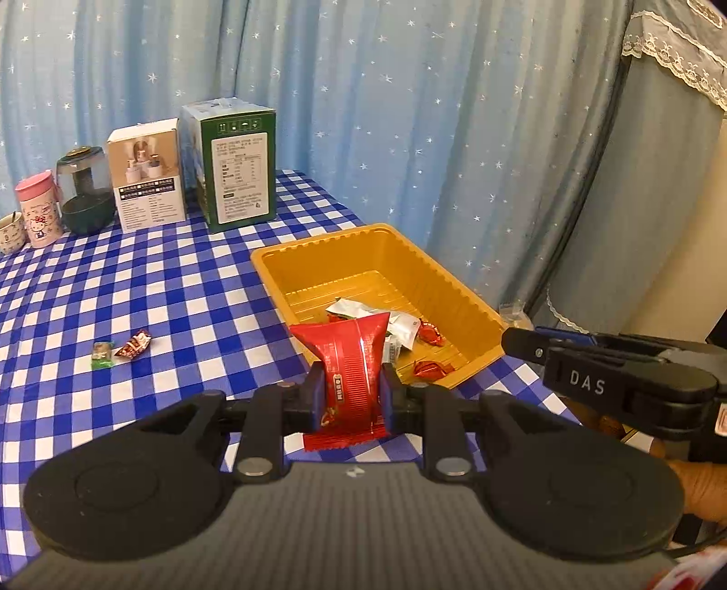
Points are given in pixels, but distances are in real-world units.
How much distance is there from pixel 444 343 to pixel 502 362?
0.08 meters

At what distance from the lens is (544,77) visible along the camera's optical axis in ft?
2.57

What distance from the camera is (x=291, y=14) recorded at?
0.60 meters

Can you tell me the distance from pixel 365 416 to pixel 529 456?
8.7 cm

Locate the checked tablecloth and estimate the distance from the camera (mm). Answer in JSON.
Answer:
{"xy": [173, 300], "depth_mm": 421}

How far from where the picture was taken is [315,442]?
13.5cm

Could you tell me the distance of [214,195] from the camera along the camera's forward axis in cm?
52.0

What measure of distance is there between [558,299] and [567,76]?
816mm

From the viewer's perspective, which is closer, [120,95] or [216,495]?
[216,495]

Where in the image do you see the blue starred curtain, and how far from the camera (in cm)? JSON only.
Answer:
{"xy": [409, 114], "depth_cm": 85.0}

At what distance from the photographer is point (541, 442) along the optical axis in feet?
0.20

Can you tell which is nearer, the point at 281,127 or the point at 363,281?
the point at 363,281

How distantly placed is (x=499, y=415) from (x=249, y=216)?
1.872 ft

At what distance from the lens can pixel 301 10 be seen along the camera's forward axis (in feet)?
2.02

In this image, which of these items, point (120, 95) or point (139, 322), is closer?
point (139, 322)

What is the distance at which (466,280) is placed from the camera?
124.7 centimetres

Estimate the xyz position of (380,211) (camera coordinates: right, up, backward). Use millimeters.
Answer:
(80, 236, -1040)

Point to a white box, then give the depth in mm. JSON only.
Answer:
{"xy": [146, 175], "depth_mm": 506}

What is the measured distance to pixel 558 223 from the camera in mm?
1104

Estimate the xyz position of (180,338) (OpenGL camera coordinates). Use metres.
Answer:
(-0.212, -0.062, -0.373)

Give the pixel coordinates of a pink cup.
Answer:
[39,207]

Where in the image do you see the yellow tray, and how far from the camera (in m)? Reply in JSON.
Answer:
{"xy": [459, 291], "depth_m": 0.399}

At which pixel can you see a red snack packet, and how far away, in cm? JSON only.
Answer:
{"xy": [351, 369], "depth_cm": 14.4}
